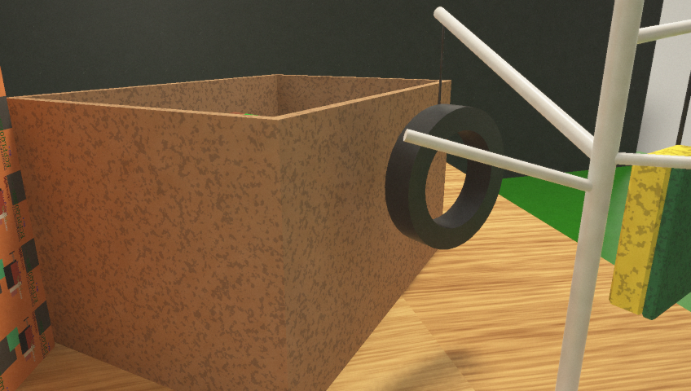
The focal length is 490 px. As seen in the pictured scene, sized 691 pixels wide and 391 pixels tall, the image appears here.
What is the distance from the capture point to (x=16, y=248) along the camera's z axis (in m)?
0.39

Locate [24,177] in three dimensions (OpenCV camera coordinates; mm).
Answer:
(-263, -15, 400)

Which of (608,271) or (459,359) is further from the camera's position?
(608,271)

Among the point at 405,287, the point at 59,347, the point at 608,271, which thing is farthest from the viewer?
the point at 608,271

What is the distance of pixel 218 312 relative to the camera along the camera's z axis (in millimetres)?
339

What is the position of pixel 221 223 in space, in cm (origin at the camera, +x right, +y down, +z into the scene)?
(-8.0, 1.8, 31.6)

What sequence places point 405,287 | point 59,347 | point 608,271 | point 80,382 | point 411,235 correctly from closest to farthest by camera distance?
point 411,235 < point 80,382 < point 59,347 < point 405,287 < point 608,271

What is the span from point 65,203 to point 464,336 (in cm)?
36.4

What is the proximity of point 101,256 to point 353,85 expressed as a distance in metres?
0.39

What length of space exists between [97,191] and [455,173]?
2.666 feet

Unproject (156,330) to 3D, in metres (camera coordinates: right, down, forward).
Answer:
(-0.145, 0.103, 0.375)

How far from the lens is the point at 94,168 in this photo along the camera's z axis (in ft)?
1.17

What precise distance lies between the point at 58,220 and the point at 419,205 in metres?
0.29

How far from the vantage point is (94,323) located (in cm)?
41.1

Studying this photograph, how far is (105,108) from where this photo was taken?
33.6 centimetres

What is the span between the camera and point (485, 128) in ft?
1.23

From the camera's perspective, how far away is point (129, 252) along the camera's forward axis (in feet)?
1.20

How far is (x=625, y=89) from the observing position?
0.22 meters

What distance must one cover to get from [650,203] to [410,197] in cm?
14.2

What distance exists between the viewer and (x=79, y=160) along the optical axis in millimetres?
363

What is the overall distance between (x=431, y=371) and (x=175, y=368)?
0.21 metres

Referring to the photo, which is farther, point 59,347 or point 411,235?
point 59,347

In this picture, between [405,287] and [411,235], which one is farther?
[405,287]
